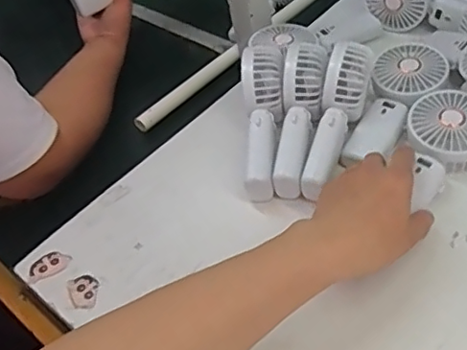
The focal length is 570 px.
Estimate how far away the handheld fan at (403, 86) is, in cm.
62.9
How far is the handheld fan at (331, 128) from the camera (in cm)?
59.8
